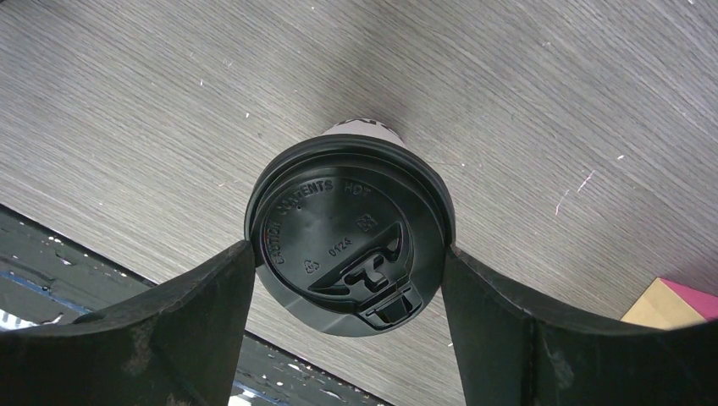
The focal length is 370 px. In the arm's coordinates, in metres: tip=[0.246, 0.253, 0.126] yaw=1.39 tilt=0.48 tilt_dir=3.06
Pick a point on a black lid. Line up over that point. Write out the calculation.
Black lid: at (350, 232)
Spot straight below the gripper: (347, 252)
Gap right in the image: about 0.002 m
Gap up in the image: about 0.012 m
Image right, in the arm's axes = (cos(yaw), sin(yaw)) = (cos(1.39), sin(1.39)) = (0.180, 0.984)
Image up, in the arm's axes = (-sin(yaw), cos(yaw)) = (-0.984, 0.180)
Move = gap right * image right + gap up * image up = 0.002 * (0.180, 0.984) + 0.012 * (-0.984, 0.180) = (-0.011, 0.004) m
New position = tip + move = (0.246, 0.253) + (-0.011, 0.004) = (0.235, 0.257) m
Distance to move = sqrt((-0.011)^2 + 0.004^2) = 0.012 m
Already lined up (within 0.02 m)? 0.012 < 0.02, so yes
